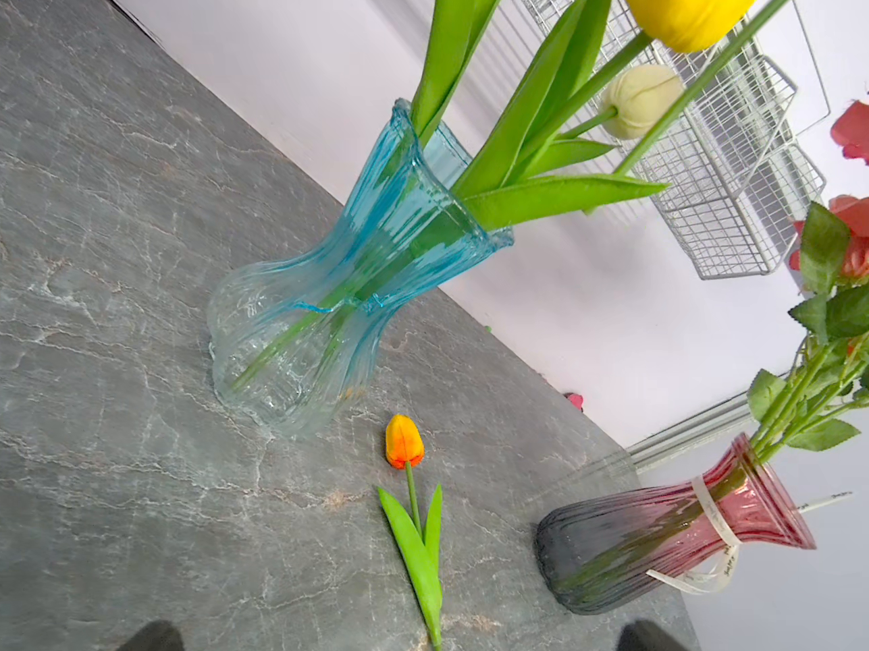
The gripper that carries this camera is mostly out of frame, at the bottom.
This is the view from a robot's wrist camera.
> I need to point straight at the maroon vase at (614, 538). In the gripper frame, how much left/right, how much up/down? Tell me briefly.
You'd move 21.6 cm right and 23.4 cm down.
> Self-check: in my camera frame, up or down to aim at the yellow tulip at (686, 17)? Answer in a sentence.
Aiming the end effector at the yellow tulip at (686, 17) requires, in the camera image, a move up.
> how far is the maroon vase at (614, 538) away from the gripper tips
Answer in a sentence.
Right now, the maroon vase at (614, 538) is 41.8 cm from the gripper tips.
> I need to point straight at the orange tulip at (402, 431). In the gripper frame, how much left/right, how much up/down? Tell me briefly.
Move 0.9 cm right and 11.7 cm down.
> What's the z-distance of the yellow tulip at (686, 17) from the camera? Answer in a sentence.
The image puts the yellow tulip at (686, 17) at a depth of 12.5 cm.
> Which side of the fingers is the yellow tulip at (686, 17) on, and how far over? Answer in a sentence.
Measured sideways from the fingers, the position of the yellow tulip at (686, 17) is 8.1 cm right.
